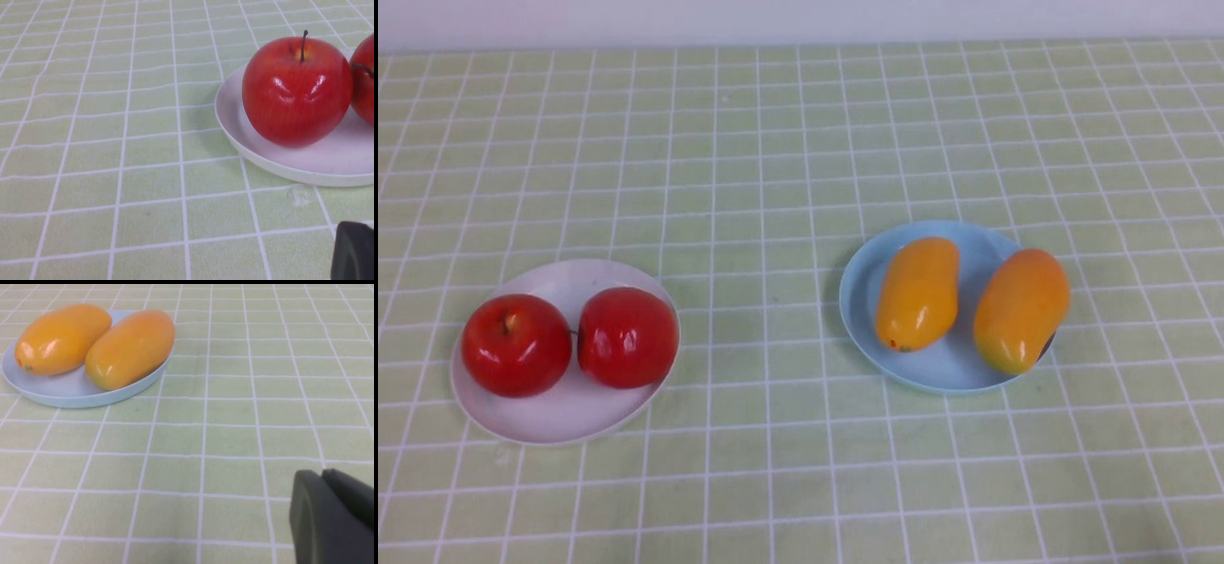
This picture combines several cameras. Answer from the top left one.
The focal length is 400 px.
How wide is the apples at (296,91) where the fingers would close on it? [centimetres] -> 7.8 centimetres
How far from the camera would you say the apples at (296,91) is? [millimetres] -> 276 millimetres
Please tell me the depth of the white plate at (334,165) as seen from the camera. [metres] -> 0.305 metres
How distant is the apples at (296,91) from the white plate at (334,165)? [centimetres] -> 6.8 centimetres
